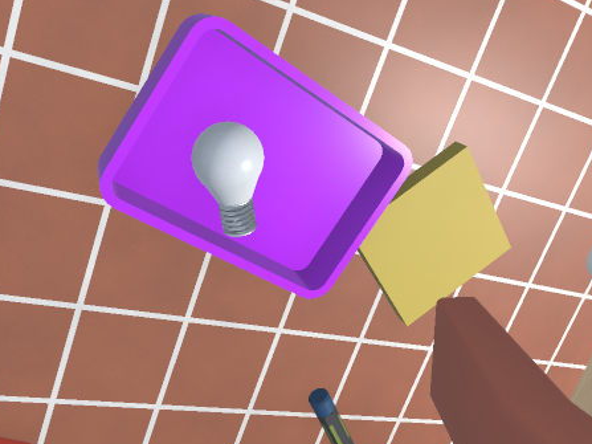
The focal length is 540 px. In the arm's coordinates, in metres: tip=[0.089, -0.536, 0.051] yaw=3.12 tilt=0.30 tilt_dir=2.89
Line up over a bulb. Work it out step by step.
Bulb: pixel (229, 172)
Going straight down, the gripper lands at: (146, 176)
Gap right in the picture ≈ 0.027 m
Gap up in the picture ≈ 0.007 m
Picture right, in the arm's axes = (cos(yaw), sin(yaw)) = (cos(3.12), sin(3.12)) = (-1.000, 0.022)
Picture up, in the arm's axes = (-sin(yaw), cos(yaw)) = (-0.022, -1.000)
Move = gap right × picture right + gap up × picture up = 0.027 × (-1.000, 0.022) + 0.007 × (-0.022, -1.000) = (-0.027, -0.006) m
New position = tip + move = (0.089, -0.536) + (-0.027, -0.006) = (0.062, -0.542) m
Distance to move = √((-0.027)² + (-0.006)²) = 0.028 m
Lined up before moving (within 0.02 m)? 0.028 ≥ 0.02, so no
